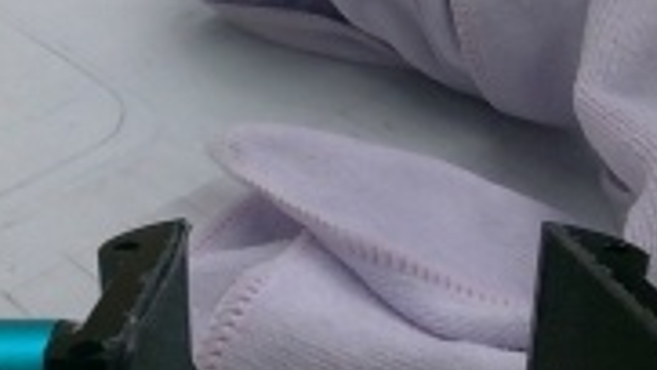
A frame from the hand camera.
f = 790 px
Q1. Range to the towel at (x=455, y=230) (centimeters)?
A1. That's 19.9 cm.

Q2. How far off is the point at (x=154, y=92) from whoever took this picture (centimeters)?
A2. Maybe 26.8 cm.

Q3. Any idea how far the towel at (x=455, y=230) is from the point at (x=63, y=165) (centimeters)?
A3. Around 11.4 cm, point to point.

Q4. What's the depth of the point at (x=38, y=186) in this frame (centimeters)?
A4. Approximately 21.7 cm.

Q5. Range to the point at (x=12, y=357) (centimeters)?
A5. About 7.3 cm from the camera.

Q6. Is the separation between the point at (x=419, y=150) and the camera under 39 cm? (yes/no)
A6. yes

